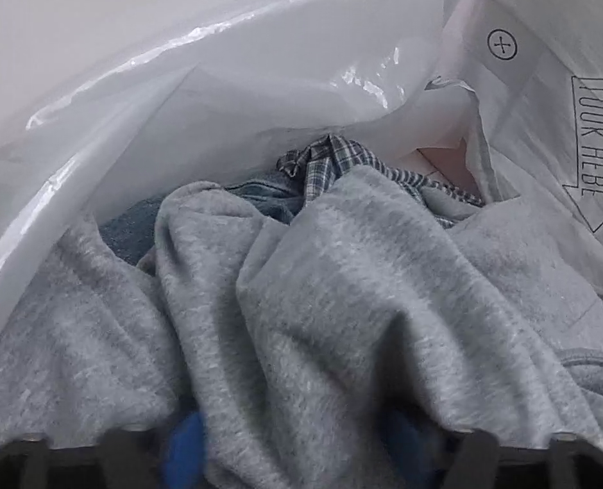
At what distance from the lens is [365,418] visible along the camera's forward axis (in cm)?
12.3

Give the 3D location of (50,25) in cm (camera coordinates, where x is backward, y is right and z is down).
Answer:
(-15.2, -9.5, -8.7)

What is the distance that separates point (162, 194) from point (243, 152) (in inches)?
1.96

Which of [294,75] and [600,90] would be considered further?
[600,90]

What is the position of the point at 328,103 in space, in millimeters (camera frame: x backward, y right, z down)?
(-235, 13, -72)

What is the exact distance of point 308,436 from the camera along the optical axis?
4.64 inches

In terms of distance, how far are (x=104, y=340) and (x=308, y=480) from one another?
76mm

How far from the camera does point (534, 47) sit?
1.171 ft

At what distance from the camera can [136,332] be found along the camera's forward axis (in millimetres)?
143

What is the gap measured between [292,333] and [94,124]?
88mm

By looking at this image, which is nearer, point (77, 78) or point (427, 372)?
point (427, 372)

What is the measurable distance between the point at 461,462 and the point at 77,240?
0.446ft

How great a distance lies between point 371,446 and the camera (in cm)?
12.2

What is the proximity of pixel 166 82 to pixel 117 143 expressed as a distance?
0.029 m

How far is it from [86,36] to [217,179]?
0.346 feet

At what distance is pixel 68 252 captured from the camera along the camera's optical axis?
15.0 cm

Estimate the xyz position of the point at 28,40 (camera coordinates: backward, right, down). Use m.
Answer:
(-0.149, -0.103, -0.081)

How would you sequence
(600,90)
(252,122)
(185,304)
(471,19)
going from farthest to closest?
1. (471,19)
2. (600,90)
3. (252,122)
4. (185,304)

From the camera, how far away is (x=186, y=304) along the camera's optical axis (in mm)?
141

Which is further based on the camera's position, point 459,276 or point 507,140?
point 507,140

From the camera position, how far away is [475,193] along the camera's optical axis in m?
0.417

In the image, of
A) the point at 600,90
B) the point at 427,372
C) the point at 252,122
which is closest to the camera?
the point at 427,372

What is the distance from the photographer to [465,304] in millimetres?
124
